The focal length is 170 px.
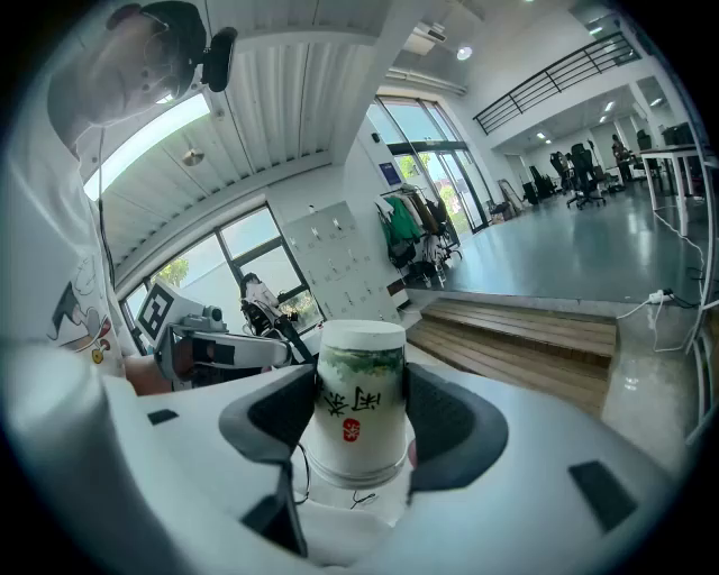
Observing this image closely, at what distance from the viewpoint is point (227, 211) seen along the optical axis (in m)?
2.03

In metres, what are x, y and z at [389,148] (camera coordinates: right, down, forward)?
(0.672, -3.011, 3.141)

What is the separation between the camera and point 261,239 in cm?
247.3

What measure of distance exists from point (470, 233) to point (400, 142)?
9.747ft

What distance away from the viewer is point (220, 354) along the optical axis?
0.442 ft

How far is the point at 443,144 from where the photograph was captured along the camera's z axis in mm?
3715

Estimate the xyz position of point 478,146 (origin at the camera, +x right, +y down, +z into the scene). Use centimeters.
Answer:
(394.9, -458.2, 398.5)

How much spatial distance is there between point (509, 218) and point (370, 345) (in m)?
6.16

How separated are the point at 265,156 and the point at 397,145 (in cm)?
294.8

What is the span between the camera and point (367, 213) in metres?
2.71

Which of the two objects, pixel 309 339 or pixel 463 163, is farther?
pixel 463 163

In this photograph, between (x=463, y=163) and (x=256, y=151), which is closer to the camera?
(x=256, y=151)

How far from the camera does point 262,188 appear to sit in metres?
2.17

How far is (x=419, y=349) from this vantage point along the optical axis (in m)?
1.66

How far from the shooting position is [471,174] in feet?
13.74

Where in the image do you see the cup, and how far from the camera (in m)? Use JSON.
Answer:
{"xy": [360, 388], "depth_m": 0.079}

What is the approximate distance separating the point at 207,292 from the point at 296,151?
2.62 meters

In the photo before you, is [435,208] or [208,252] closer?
[208,252]
